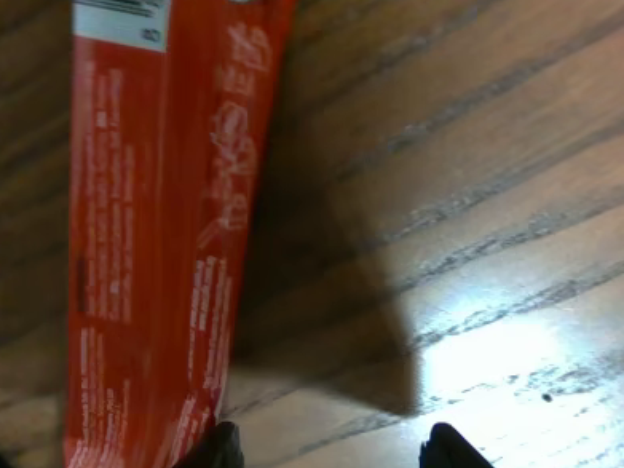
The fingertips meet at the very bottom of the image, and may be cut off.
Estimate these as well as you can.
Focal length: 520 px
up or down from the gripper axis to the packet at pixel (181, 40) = up
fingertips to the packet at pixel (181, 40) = 7.3 cm
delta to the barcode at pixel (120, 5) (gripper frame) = left by 2.9 cm / up by 7.3 cm / forward by 1.3 cm
